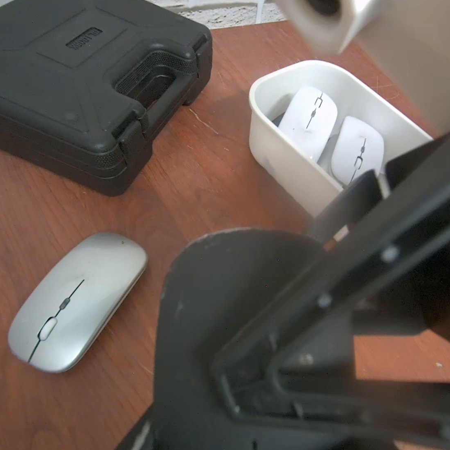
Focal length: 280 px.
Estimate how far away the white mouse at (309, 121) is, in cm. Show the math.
True span ≈ 5.4 cm
Edges: (286, 110), (330, 132)
Span in pixels = √((330 − 286)² + (132 − 110)²) = 49 px
Depth = focal length × true span ÷ span in pixels = 280 × 5.4 ÷ 49 = 30.9 cm
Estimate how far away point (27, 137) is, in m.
0.236
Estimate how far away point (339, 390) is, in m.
0.061
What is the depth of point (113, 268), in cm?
22.2
